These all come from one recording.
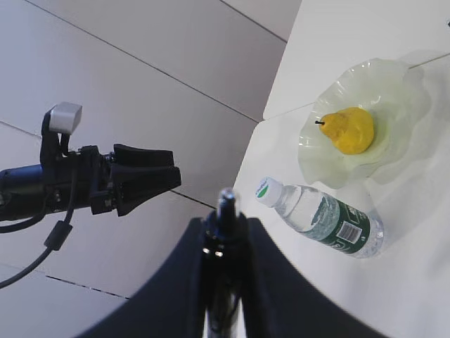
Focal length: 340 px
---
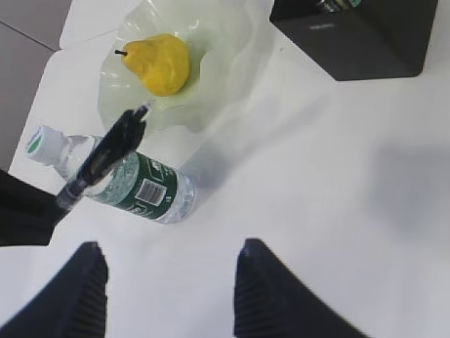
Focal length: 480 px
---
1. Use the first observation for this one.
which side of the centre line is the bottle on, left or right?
right
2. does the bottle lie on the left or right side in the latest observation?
left
